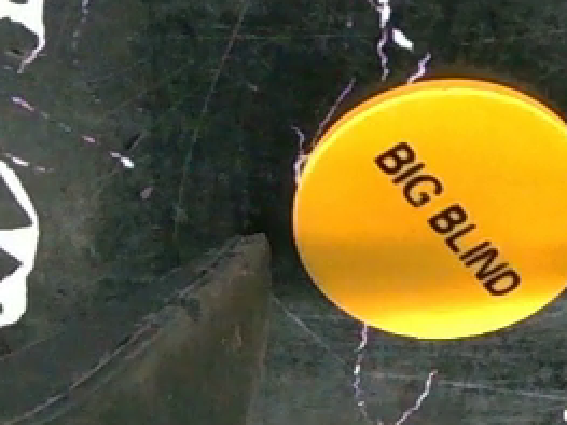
Q: Looking at this photo, what's the depth of the loose disc at pixel (447, 206) (centimeters)? Tell me briefly.
A: The loose disc at pixel (447, 206) sits about 14 cm away.
Q: Would you say the surface at (67, 398) is behind the surface at (31, 201), depth-wise, from the camera's view? Answer yes or no.
A: no
Q: What is the direct line distance between the loose disc at pixel (447, 206) and the surface at (67, 398) (centimeters)? Tell me briefly.
A: Somewhere around 7 cm.
